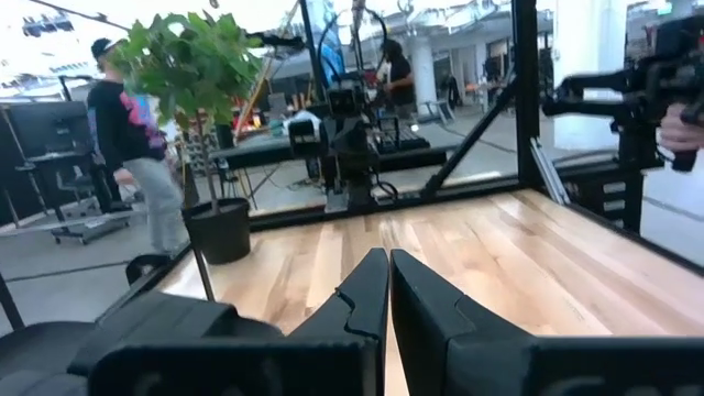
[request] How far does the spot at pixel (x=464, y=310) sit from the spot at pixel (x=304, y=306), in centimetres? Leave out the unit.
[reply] 42.9
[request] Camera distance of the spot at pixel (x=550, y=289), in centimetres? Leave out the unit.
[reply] 41.5
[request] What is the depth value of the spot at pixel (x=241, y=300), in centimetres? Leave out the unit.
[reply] 50.7
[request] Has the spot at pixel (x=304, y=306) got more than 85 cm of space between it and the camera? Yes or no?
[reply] no
